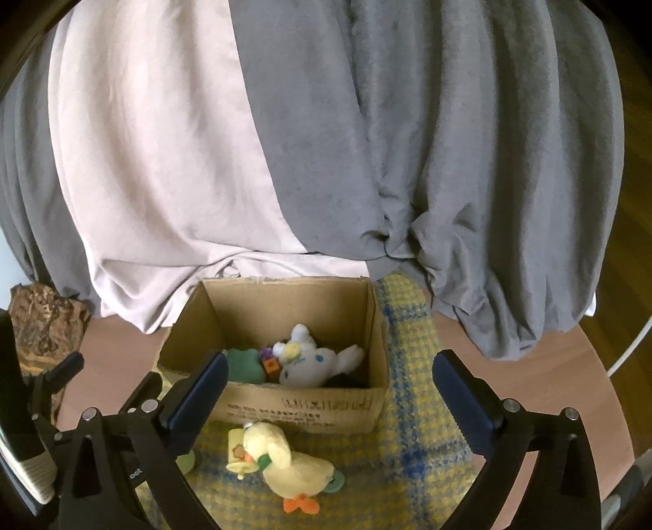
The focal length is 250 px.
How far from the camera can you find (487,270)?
1.396 ft

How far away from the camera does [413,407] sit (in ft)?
1.026

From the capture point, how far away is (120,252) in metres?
0.318

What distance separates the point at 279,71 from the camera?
247 millimetres

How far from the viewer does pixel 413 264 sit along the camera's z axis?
53.9cm

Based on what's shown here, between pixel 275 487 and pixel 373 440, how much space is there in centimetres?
14.6

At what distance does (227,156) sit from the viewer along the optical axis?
369 millimetres

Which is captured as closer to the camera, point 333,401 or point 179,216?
point 333,401

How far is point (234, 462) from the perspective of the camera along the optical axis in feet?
0.698

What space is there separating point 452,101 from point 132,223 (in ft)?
1.728

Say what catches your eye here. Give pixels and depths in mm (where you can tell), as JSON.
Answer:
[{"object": "duck plush", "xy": [285, 461], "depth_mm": 200}, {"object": "tabletop", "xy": [571, 367]}]

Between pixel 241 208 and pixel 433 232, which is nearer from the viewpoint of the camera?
pixel 433 232

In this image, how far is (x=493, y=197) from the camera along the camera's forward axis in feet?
1.203

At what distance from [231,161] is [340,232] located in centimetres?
23.6

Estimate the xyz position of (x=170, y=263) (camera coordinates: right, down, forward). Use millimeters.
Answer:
(-312, -30, 416)

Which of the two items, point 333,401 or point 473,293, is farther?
point 473,293

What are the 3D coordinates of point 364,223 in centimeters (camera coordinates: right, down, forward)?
(5.6, -9.1, 40.0)

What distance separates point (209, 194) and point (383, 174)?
28.8 cm
